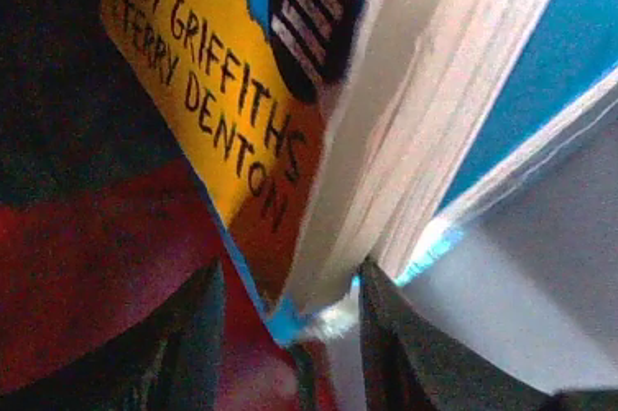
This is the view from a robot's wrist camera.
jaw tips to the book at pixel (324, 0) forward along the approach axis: 1.4 centimetres
